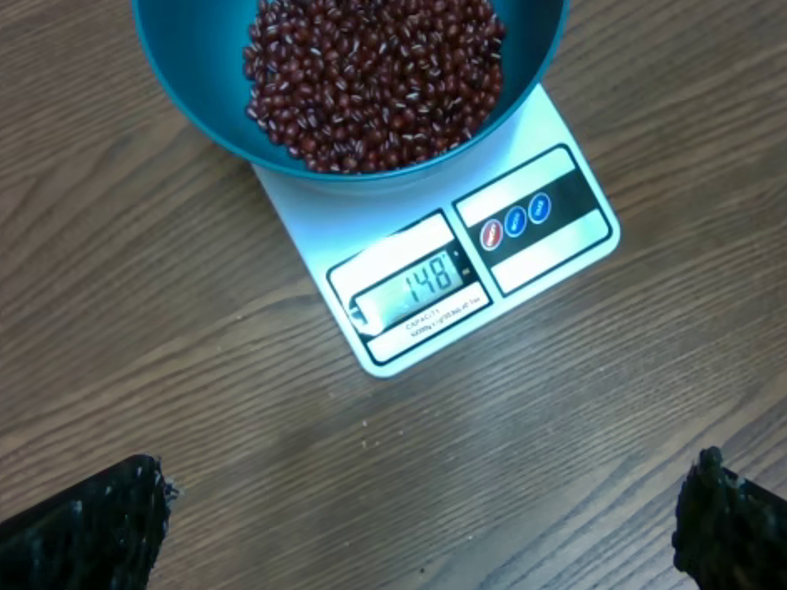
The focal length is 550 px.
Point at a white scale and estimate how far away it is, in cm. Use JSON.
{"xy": [431, 254], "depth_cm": 27.7}
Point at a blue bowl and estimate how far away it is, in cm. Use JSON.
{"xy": [189, 24], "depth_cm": 22.9}
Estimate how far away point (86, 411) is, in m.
0.28
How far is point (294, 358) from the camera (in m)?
0.29
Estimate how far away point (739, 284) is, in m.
0.29
